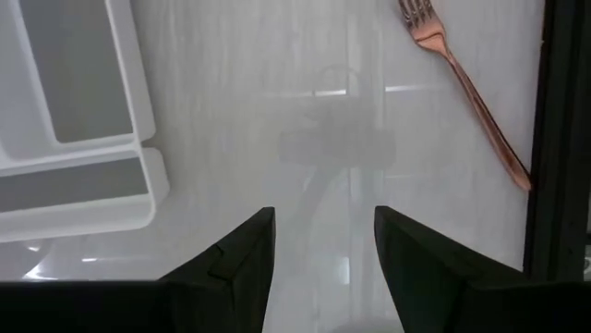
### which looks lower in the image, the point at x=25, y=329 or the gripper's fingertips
The point at x=25, y=329 is lower in the image.

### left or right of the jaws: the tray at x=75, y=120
The side of the gripper that the tray at x=75, y=120 is on is the left.

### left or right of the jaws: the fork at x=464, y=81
The side of the gripper that the fork at x=464, y=81 is on is the right.

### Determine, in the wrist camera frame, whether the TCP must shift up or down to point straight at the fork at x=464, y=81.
For the jaws to point directly at the fork at x=464, y=81, the camera frame direction is up.

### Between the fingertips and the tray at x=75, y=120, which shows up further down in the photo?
In the photo, the fingertips appear further down.

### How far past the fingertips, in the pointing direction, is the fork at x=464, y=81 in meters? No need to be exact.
The gripper's remaining advance to be level with the fork at x=464, y=81 is 0.14 m.

